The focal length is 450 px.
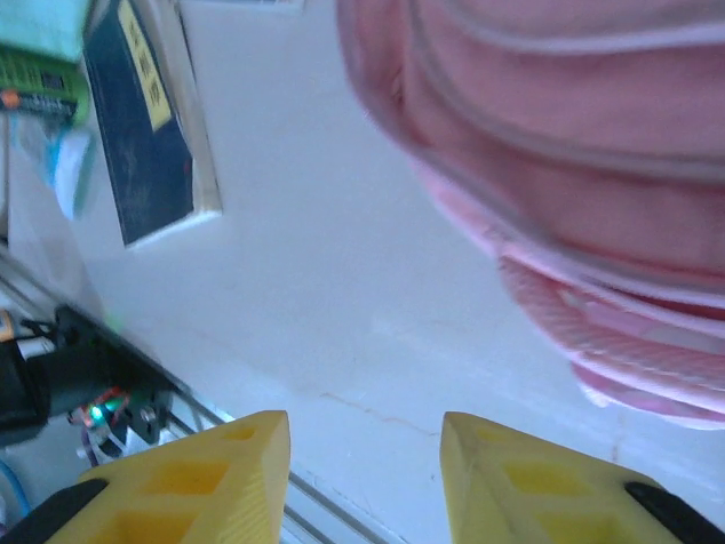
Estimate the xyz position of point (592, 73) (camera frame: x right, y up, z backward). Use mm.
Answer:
(71, 61, -138)

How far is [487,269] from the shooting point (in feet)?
0.76

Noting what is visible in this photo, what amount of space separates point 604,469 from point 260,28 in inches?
12.37

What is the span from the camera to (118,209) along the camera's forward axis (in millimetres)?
397

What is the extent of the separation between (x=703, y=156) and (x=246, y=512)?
14.6 centimetres

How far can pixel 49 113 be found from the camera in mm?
401

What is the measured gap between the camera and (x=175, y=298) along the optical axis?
38.0 cm

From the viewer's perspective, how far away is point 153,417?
40.8cm

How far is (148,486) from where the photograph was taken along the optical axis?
0.07 metres

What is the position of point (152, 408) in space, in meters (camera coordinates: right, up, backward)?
(-0.192, -0.125, -0.405)

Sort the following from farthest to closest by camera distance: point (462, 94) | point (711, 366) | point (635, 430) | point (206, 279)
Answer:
1. point (206, 279)
2. point (635, 430)
3. point (462, 94)
4. point (711, 366)

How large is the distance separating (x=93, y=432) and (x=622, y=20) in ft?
1.81

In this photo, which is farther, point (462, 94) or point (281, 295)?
point (281, 295)

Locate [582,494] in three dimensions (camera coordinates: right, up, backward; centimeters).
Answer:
(3.1, -3.1, -6.3)

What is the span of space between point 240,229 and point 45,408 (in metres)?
0.24

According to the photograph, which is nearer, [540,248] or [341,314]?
[540,248]

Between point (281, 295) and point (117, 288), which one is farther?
point (117, 288)

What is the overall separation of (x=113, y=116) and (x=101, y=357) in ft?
0.74

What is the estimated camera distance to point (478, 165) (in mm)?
168

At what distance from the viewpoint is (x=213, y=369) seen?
362 mm

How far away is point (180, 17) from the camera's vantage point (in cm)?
33.5

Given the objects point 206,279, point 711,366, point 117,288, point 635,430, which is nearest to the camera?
point 711,366

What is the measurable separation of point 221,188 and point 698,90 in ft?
0.95
